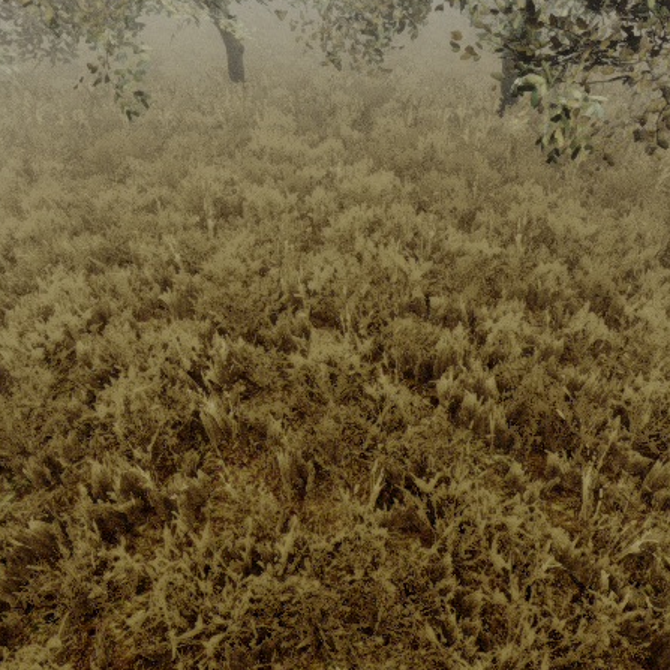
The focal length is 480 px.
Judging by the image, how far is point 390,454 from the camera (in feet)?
10.3

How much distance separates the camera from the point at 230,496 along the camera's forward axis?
3.40m

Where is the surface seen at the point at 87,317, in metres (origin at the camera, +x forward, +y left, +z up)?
(4.50, 2.20, 0.17)

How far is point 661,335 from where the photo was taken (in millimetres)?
3479

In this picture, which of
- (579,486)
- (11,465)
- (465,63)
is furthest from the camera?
(465,63)

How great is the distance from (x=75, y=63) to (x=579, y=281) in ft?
50.6

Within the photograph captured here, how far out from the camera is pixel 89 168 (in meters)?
7.46

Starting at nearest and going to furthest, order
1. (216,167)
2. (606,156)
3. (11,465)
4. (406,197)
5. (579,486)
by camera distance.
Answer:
(579,486)
(11,465)
(606,156)
(406,197)
(216,167)

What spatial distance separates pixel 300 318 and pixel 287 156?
463cm

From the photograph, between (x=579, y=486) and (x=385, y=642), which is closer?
(x=385, y=642)

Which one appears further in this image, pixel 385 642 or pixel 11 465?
pixel 11 465

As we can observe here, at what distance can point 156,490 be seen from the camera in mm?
3140

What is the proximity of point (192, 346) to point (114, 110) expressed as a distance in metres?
7.10

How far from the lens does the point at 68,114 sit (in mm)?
9636

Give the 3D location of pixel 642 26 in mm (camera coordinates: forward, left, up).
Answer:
(4428, -3069, 3084)

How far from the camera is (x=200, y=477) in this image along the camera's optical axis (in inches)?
126

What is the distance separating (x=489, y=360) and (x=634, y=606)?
216cm

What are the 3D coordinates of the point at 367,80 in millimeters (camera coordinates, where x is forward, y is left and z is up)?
(10986, -800, 5992)

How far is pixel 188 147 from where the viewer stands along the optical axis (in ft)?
28.5

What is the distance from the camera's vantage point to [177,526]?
2946 mm

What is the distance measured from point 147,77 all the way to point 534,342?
1172 cm

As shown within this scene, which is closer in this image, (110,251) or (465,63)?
(110,251)

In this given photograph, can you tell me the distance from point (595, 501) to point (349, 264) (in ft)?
9.28
